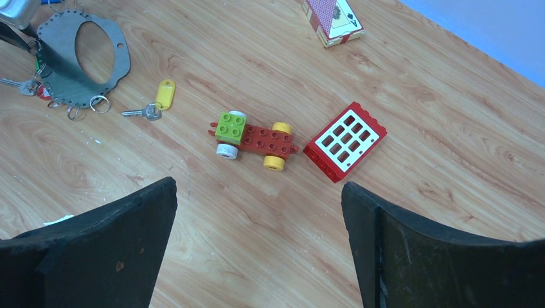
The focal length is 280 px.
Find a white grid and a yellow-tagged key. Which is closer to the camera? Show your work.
White grid: pixel (355, 154), depth ≈ 35.8 cm
Yellow-tagged key: pixel (167, 86), depth ≈ 39.5 cm
Comparison: 35.8 < 39.5
Answer: white grid
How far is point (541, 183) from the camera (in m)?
0.41
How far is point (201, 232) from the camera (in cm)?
34.7
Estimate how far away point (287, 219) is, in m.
0.36
